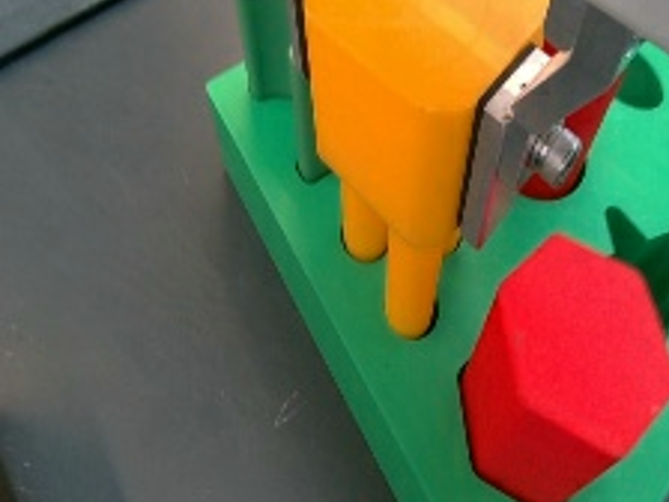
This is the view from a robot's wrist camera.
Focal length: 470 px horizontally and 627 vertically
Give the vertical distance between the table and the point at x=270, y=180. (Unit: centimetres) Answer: approximately 4.9 centimeters
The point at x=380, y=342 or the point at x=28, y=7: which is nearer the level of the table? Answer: the point at x=28, y=7
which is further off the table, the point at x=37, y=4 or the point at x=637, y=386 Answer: the point at x=637, y=386
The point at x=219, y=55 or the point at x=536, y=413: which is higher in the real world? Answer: the point at x=536, y=413
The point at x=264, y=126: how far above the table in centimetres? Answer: approximately 4.9 centimeters
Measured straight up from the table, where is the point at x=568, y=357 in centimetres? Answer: approximately 10.1 centimeters
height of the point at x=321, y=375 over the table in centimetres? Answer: approximately 0.0 centimeters
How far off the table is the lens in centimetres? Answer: approximately 21.7 centimeters
